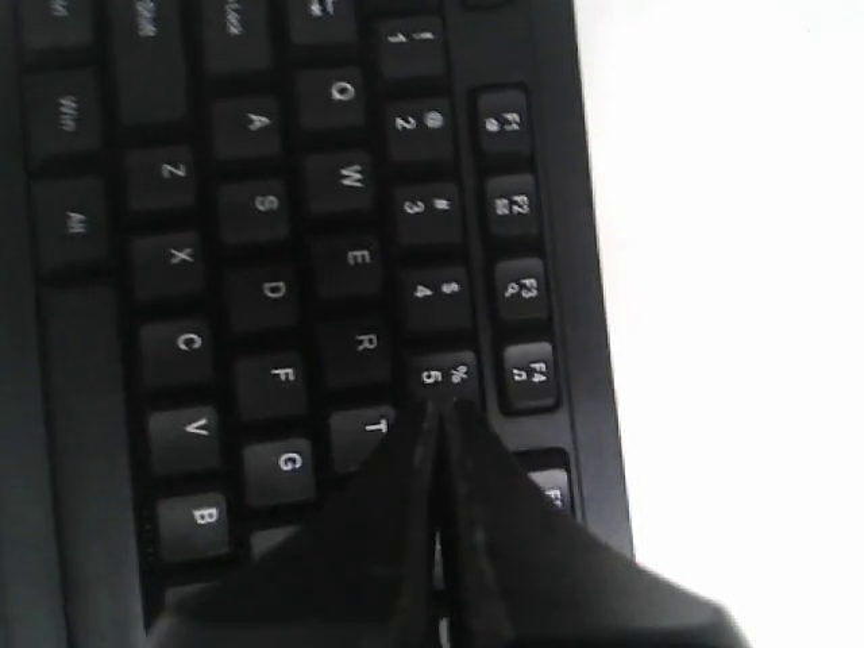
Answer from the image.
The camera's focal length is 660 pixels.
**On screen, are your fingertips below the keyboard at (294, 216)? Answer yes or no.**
yes

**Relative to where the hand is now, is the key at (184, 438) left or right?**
left

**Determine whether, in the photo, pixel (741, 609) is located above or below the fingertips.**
below

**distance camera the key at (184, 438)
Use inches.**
5.6 inches

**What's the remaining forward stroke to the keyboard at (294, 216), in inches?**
1.7 inches

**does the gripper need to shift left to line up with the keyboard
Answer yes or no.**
yes

